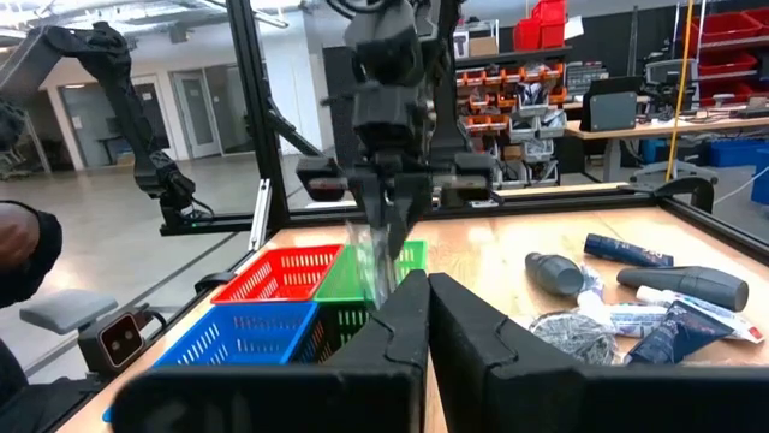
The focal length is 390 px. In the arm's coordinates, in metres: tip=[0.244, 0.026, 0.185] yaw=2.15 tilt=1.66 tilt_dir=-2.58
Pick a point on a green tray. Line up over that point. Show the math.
Green tray: at (340, 286)
Going straight down, the gripper lands: below the image
Offset right in the image ≈ -0.082 m
Offset up in the image ≈ 0.319 m
Image right, in the arm's axes = (cos(yaw), sin(yaw)) = (cos(2.15), sin(2.15)) = (-0.547, 0.837)
Image up, in the arm's axes = (-sin(yaw), cos(yaw)) = (-0.837, -0.547)
Move = offset right × image right + offset up × image up = -0.082 × (-0.547, 0.837) + 0.319 × (-0.837, -0.547) = (-0.222, -0.243) m
Goal = tip + move = (0.244, 0.026) + (-0.222, -0.243) = (0.022, -0.217) m
Distance to move = √((-0.222)² + (-0.243)²) = 0.329 m
Already lined up (within 0.02 m)? 0.329 ≥ 0.02, so no
